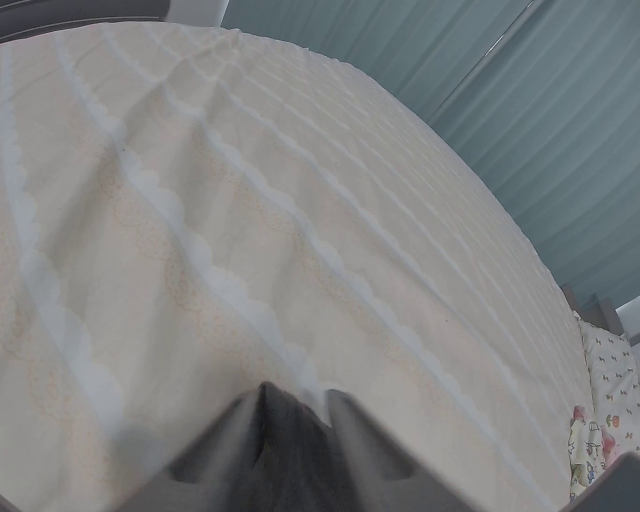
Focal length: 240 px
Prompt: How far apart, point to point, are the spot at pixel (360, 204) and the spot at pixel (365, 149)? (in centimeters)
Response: 14.2

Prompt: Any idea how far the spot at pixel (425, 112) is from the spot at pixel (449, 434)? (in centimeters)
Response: 140.5

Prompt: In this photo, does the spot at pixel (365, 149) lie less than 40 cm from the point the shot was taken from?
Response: Yes.

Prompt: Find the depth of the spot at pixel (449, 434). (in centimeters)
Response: 14.1

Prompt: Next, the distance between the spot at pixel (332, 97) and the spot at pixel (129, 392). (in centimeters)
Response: 51.1

